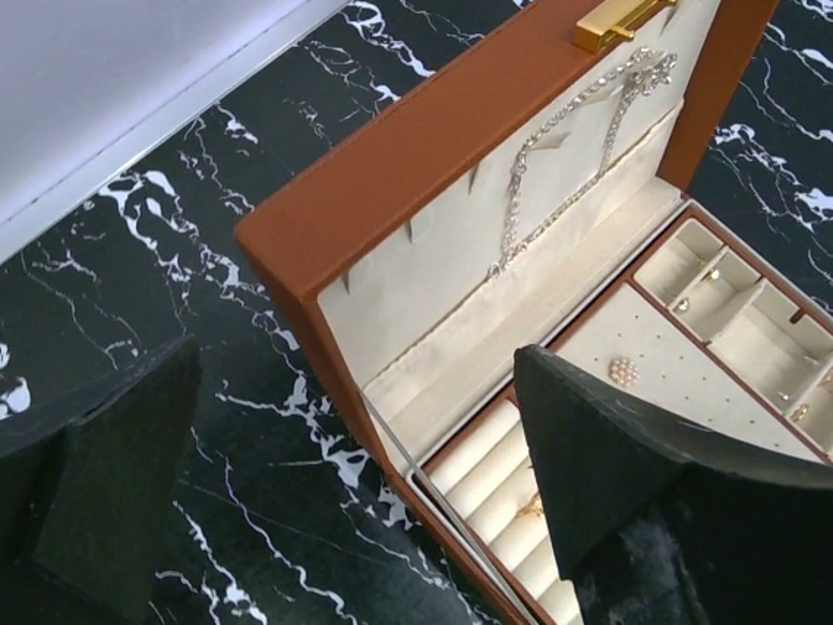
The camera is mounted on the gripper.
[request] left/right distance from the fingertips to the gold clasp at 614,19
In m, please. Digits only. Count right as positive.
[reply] 0.064
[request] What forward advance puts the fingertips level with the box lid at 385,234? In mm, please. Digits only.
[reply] 11
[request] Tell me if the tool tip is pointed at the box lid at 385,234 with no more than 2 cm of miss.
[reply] No.
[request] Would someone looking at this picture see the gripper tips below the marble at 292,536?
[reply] No.
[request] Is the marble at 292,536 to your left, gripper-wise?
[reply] Yes.
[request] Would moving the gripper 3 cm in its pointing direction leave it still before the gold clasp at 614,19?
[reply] Yes.
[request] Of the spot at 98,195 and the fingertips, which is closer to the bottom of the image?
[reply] The fingertips.
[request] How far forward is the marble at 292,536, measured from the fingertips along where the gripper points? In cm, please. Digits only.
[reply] 1.4
